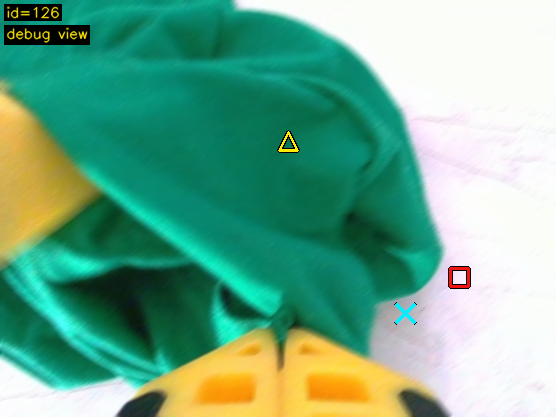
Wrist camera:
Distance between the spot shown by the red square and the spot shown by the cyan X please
approximately 1.2in
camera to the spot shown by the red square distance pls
approximately 7.1in
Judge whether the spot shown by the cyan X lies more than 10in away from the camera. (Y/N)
N
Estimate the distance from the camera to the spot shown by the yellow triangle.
approximately 4.8in
